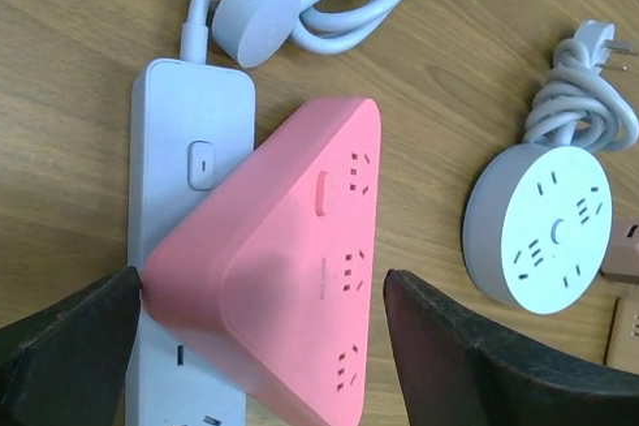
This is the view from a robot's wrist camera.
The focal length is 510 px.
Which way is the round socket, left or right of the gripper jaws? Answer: Right
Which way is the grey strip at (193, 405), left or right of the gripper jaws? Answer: Left
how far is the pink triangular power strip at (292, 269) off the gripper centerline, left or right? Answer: Right by 0.9 centimetres
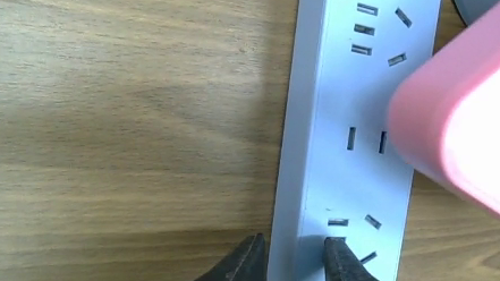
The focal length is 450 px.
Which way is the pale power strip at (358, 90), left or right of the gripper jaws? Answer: Right
